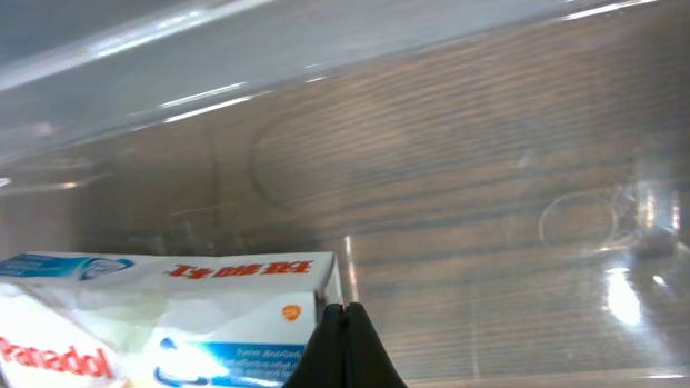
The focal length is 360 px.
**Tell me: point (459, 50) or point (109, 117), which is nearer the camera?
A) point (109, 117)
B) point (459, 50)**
B

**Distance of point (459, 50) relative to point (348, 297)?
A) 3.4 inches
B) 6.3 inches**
A

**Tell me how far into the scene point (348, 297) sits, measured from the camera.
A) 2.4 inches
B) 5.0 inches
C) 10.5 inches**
B

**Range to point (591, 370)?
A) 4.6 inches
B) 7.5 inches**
A

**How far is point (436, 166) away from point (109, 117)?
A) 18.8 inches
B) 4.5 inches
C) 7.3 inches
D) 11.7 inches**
B

